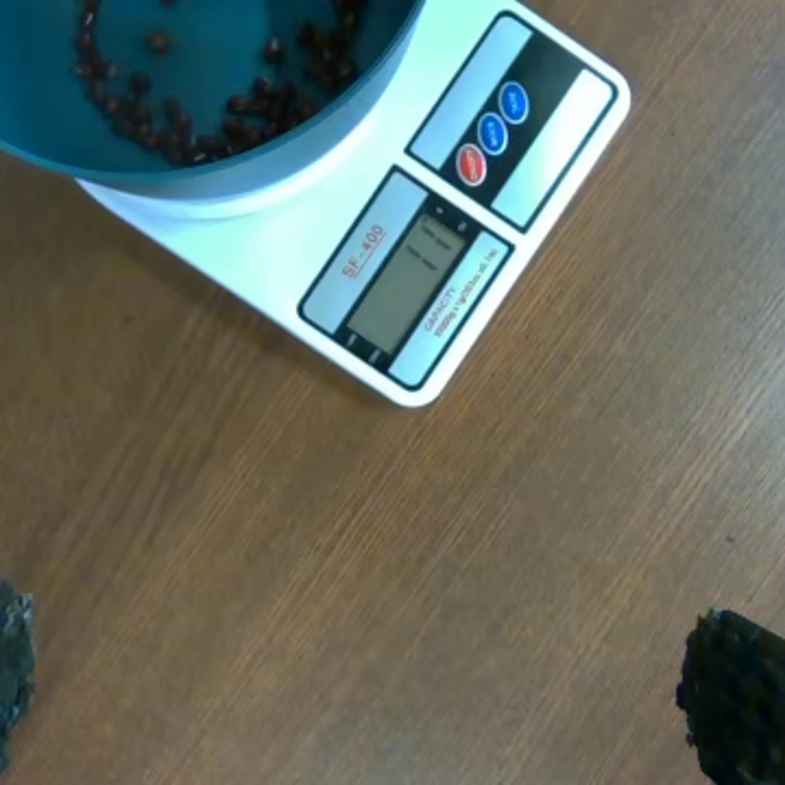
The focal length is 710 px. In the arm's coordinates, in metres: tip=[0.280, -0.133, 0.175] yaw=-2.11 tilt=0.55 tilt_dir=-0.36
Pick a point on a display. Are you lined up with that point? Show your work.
Display: at (419, 264)
Going straight down, the gripper lands at: (418, 522)
Offset right in the image ≈ 0.001 m
Offset up in the image ≈ 0.098 m
Image right, in the arm's axes = (cos(yaw), sin(yaw)) = (cos(-2.11), sin(-2.11)) = (-0.513, -0.858)
Image up, in the arm's axes = (-sin(yaw), cos(yaw)) = (0.858, -0.513)
Move = offset right × image right + offset up × image up = 0.001 × (-0.513, -0.858) + 0.098 × (0.858, -0.513) = (0.084, -0.051) m
New position = tip + move = (0.280, -0.133) + (0.084, -0.051) = (0.364, -0.184) m
Length of the move = √(0.084² + (-0.051)²) = 0.098 m
Lined up (within 0.02 m)? 0.098 ≥ 0.02, so no
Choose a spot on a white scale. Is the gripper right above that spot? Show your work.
White scale: at (376, 251)
Going straight down, the gripper lands at: (418, 522)
Offset right in the image ≈ -0.016 m
Offset up in the image ≈ 0.103 m
Image right, in the arm's axes = (cos(yaw), sin(yaw)) = (cos(-2.11), sin(-2.11)) = (-0.513, -0.858)
Image up, in the arm's axes = (-sin(yaw), cos(yaw)) = (0.858, -0.513)
Move = offset right × image right + offset up × image up = -0.016 × (-0.513, -0.858) + 0.103 × (0.858, -0.513) = (0.097, -0.039) m
New position = tip + move = (0.280, -0.133) + (0.097, -0.039) = (0.377, -0.172) m
Length of the move = √(0.097² + (-0.039)²) = 0.105 m
Lined up (within 0.02 m)? 0.105 ≥ 0.02, so no
